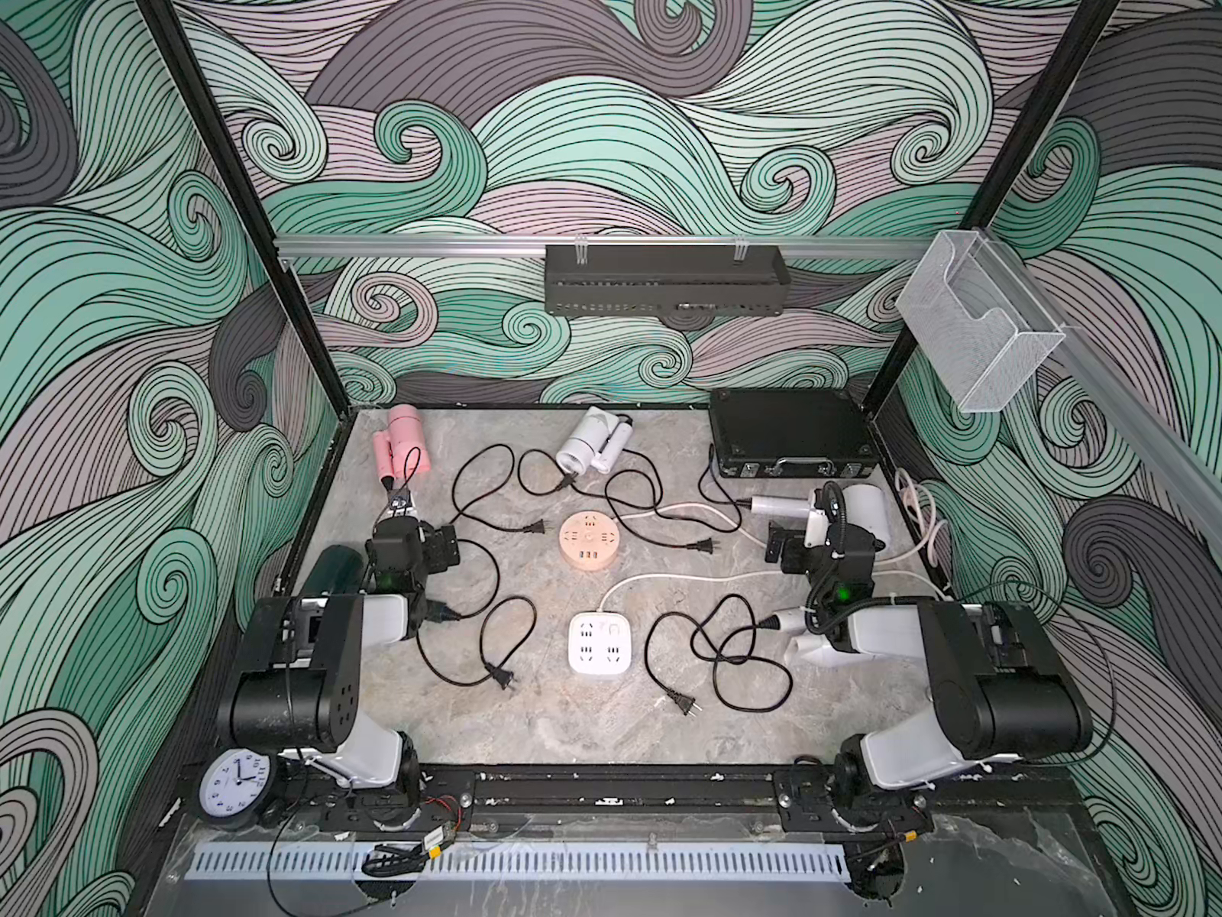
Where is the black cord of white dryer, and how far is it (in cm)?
(699, 545), 99.5 cm
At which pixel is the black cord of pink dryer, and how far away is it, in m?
(399, 491), 0.845 m
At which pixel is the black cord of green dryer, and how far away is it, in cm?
(501, 676), 84.5 cm
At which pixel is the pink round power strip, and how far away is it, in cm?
(589, 540), 98.6 cm
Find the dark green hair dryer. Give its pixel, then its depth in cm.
(337, 569), 92.4 cm
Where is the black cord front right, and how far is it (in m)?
(773, 623), 0.887 m
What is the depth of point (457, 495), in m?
1.08
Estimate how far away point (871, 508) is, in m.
0.99
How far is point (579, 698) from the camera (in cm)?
84.1
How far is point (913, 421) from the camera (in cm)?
112.8
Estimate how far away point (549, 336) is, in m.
1.15
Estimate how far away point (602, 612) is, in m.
0.91
